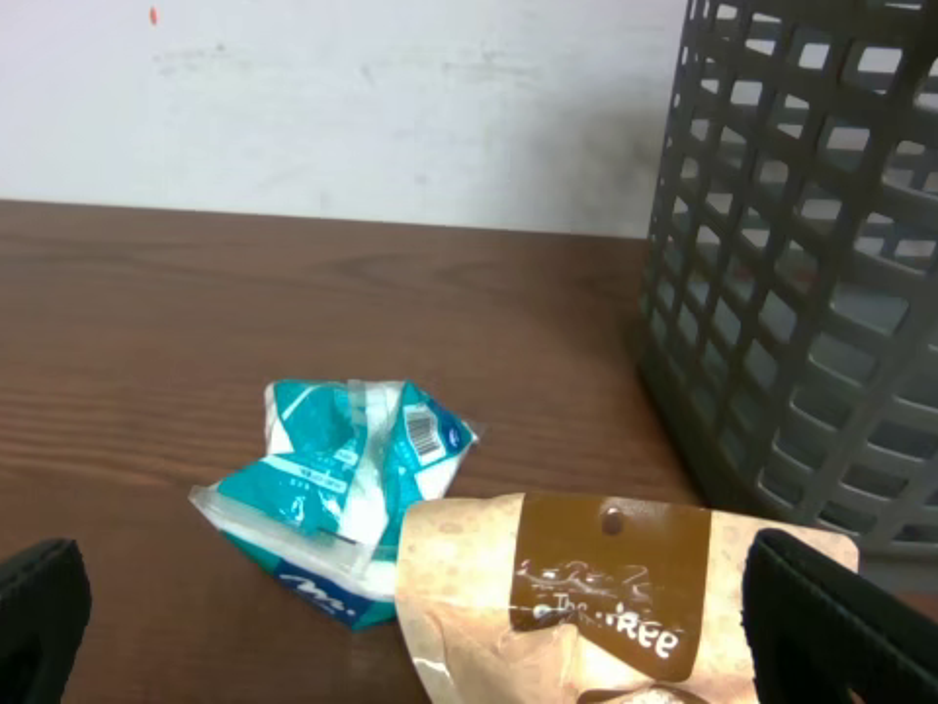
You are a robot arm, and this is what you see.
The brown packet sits 16 centimetres from the gripper's fingertips.
